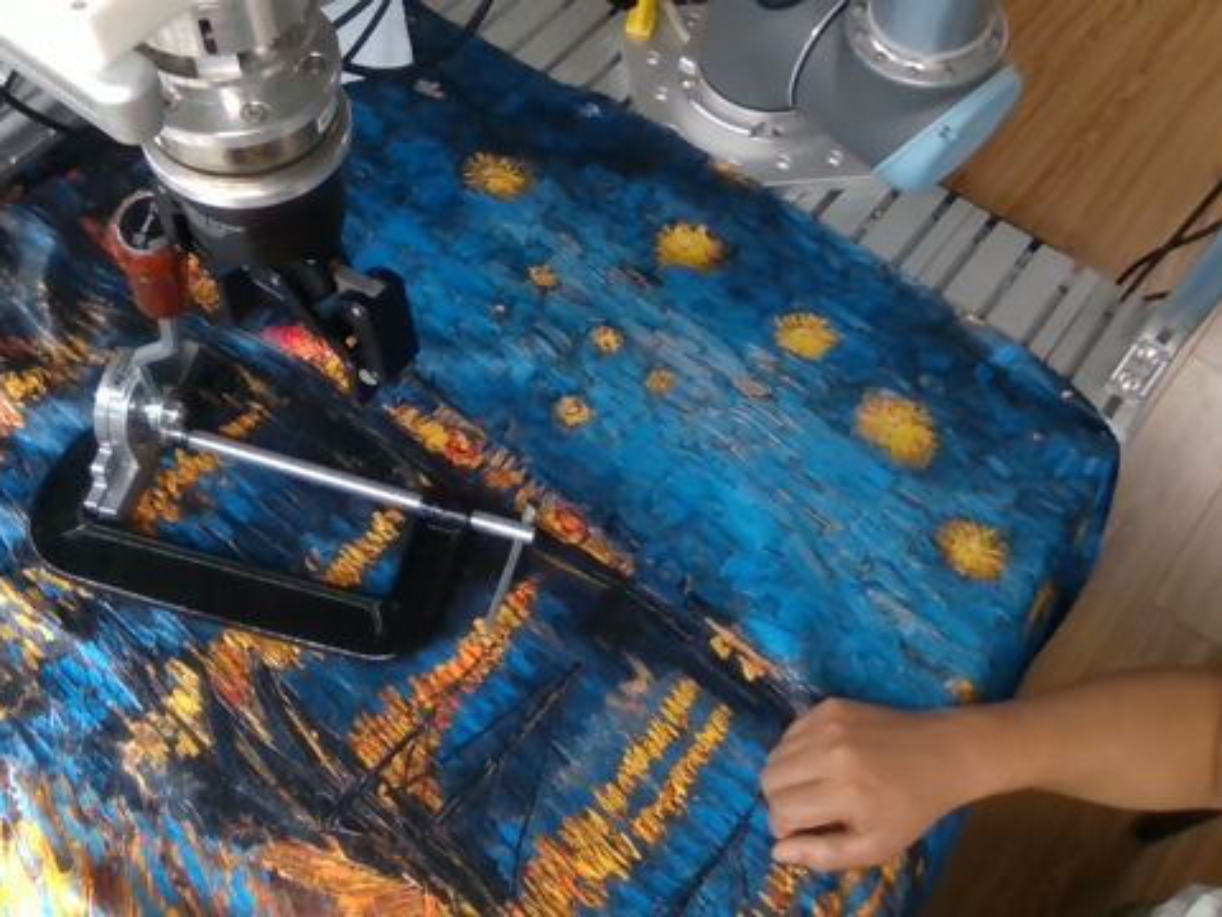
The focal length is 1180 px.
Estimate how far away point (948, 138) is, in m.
0.849
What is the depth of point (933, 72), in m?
0.821
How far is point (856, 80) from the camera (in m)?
0.860
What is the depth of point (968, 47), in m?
0.806
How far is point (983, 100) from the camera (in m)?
0.839
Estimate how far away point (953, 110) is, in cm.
84.9
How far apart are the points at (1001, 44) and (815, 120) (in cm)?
14.7
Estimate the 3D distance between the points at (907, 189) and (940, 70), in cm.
10.5
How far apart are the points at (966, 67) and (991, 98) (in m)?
0.036
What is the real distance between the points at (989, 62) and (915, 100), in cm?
5.4
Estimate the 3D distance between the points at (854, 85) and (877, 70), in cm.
3.0
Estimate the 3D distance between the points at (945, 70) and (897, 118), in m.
0.050
